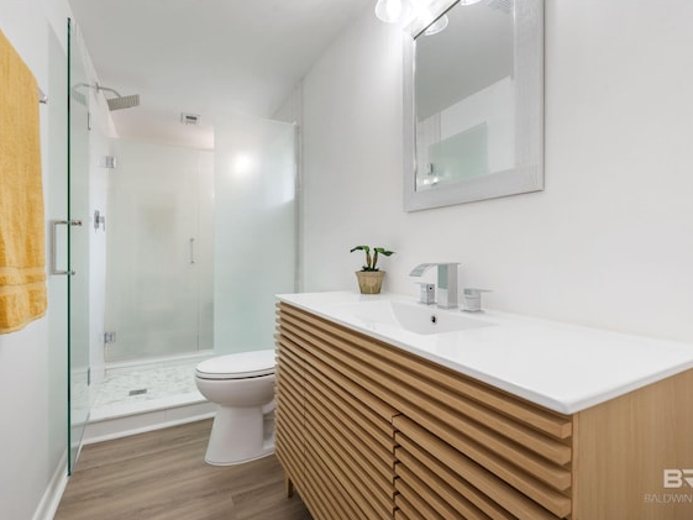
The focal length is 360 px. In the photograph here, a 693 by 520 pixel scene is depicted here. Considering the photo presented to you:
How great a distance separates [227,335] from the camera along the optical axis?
2383mm

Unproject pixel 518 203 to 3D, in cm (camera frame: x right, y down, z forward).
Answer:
(53, -17, 109)

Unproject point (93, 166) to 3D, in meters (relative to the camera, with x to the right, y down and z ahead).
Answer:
(-1.90, -0.70, 2.71)

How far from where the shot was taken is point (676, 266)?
0.76m

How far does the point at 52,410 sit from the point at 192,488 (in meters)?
0.69

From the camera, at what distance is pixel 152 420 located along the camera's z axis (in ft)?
7.30

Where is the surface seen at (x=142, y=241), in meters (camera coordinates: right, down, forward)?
(-2.04, -0.19, 3.62)

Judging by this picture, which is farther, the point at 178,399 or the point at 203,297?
the point at 203,297

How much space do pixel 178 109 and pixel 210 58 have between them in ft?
3.08

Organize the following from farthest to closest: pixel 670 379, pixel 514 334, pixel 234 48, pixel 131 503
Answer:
1. pixel 234 48
2. pixel 131 503
3. pixel 514 334
4. pixel 670 379

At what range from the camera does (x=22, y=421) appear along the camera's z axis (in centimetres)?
124

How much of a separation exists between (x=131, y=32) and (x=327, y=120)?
4.05 ft

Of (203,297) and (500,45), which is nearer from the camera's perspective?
(500,45)

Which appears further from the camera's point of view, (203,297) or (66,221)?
(203,297)

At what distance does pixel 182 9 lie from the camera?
1.91 m

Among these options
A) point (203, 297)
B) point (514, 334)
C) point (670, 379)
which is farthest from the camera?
point (203, 297)

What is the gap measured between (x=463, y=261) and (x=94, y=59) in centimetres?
273

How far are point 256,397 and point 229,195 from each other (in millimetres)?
1300

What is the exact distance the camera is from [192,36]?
7.04ft

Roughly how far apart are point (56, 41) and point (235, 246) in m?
1.31

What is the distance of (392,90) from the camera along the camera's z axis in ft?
5.54

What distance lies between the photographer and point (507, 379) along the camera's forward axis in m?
0.53

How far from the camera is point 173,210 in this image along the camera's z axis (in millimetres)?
3728
